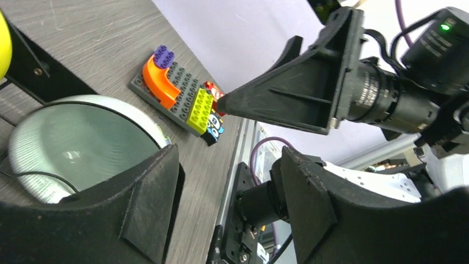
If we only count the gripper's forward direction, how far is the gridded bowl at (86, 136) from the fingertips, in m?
0.037 metres

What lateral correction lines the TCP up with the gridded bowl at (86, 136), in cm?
11.1 centimetres left

